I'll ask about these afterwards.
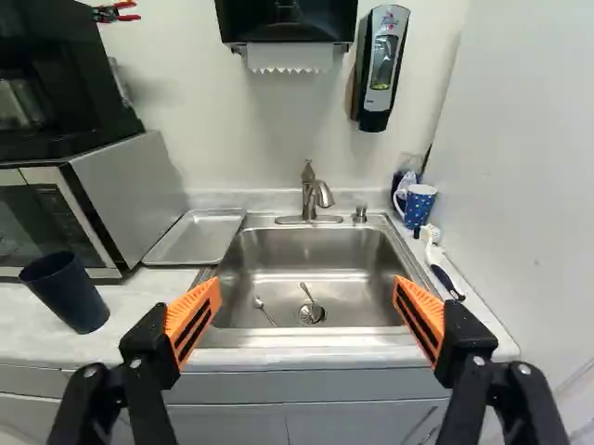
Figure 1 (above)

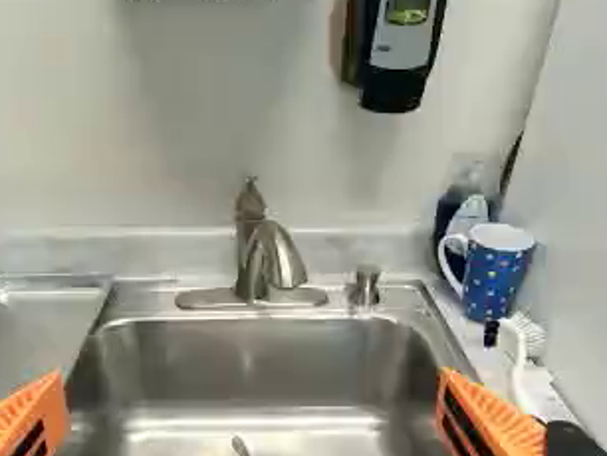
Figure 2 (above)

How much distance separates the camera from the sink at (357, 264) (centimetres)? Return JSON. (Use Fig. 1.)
{"answer_cm": 79.4}

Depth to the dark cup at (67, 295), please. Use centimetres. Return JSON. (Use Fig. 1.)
{"answer_cm": 38.5}

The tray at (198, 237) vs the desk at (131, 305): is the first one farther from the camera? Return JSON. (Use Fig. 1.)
{"answer": true}

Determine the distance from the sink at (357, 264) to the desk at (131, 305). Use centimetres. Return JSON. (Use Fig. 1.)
{"answer_cm": 65.9}

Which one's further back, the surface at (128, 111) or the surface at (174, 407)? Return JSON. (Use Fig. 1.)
{"answer": "surface at (128, 111)"}

